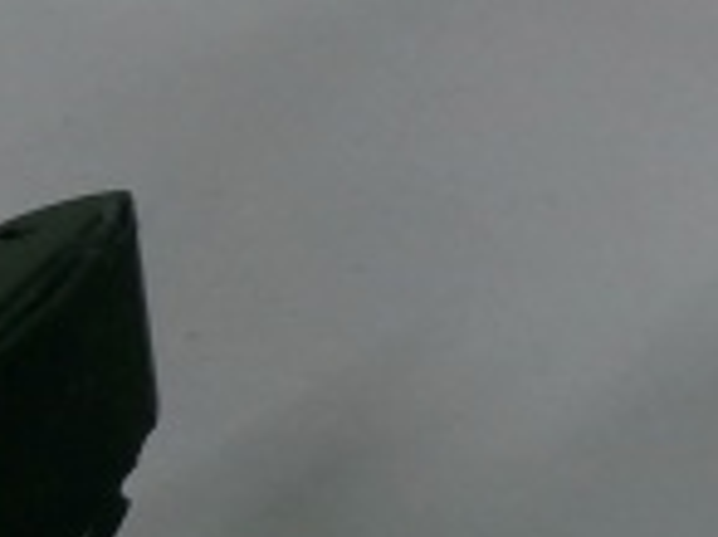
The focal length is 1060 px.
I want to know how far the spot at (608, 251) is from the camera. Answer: It's about 13.2 cm away.
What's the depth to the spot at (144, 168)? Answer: That's 14.7 cm.
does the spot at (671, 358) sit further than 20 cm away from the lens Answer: No.
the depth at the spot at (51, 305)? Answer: The depth is 7.9 cm.
